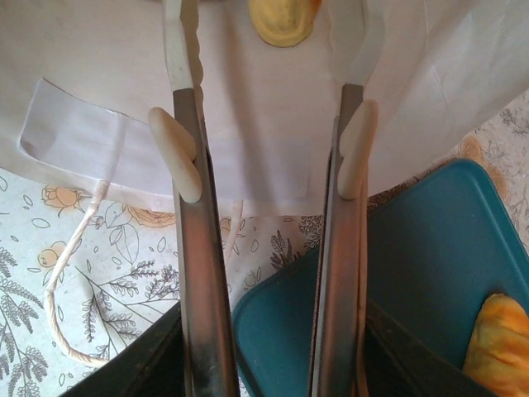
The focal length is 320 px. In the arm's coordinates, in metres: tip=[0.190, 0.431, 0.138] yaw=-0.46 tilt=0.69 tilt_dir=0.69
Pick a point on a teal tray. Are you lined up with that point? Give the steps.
Teal tray: pixel (447, 248)
Going straight down, the gripper lands at: (272, 309)
Error right in the image ~ 0.202 m
Error up in the image ~ 0.016 m
Image right, in the arm's axes = (cos(yaw), sin(yaw)) = (cos(-0.46), sin(-0.46)) = (0.896, -0.444)
Image up, in the arm's axes = (-sin(yaw), cos(yaw)) = (0.444, 0.896)
Move = error right * image right + error up * image up = 0.202 * (0.896, -0.444) + 0.016 * (0.444, 0.896) = (0.188, -0.075) m
Target = tip + move = (0.190, 0.431) + (0.188, -0.075) = (0.378, 0.356) m
Distance to move = sqrt(0.188**2 + (-0.075)**2) = 0.202 m
Lined up (within 0.02 m)? 0.202 >= 0.02, so no
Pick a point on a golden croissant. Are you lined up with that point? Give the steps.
Golden croissant: pixel (497, 361)
Going straight down, the gripper lands at: (272, 309)
Error right in the image ~ 0.214 m
Error up in the image ~ -0.069 m
Image right, in the arm's axes = (cos(yaw), sin(yaw)) = (cos(-0.46), sin(-0.46)) = (0.896, -0.444)
Image up, in the arm's axes = (-sin(yaw), cos(yaw)) = (0.444, 0.896)
Move = error right * image right + error up * image up = 0.214 * (0.896, -0.444) + (-0.069) * (0.444, 0.896) = (0.161, -0.157) m
Target = tip + move = (0.190, 0.431) + (0.161, -0.157) = (0.351, 0.274) m
Distance to move = sqrt(0.161**2 + (-0.157)**2) = 0.225 m
Lined up (within 0.02 m)? 0.225 >= 0.02, so no
